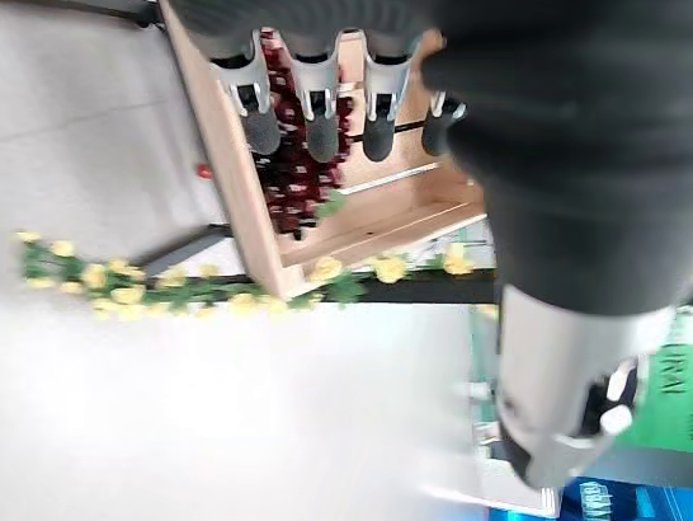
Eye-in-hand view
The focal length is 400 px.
[request] which one is more distant the surface at [226, 55] or the surface at [627, 29]
[reply] surface at [226, 55]
[request] How do the surface at [554, 197] and the surface at [166, 136] compare, which is closer to the camera?
[reply] surface at [554, 197]
[request] Is it the case that the surface at [389, 117] is closer to the camera than the surface at [680, 73]? (yes/no)
[reply] no
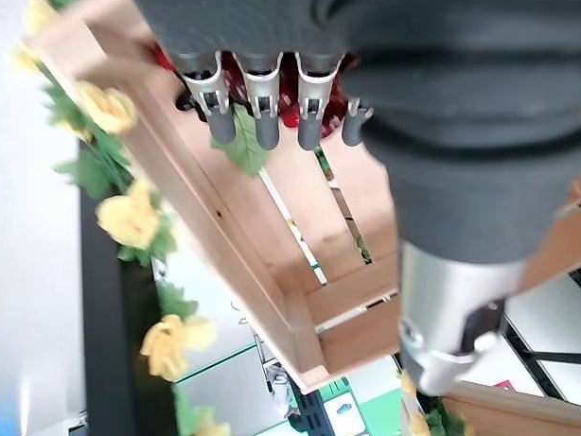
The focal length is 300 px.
[request] which one is more distant the surface at [185, 163] or the surface at [536, 22]
[reply] surface at [185, 163]
[request] How do the surface at [424, 187] and the surface at [148, 68] compare, which is closer to the camera?
[reply] surface at [424, 187]
[request] Is it the case that the surface at [173, 110] is closer to the camera than the surface at [203, 98]? (yes/no)
[reply] no
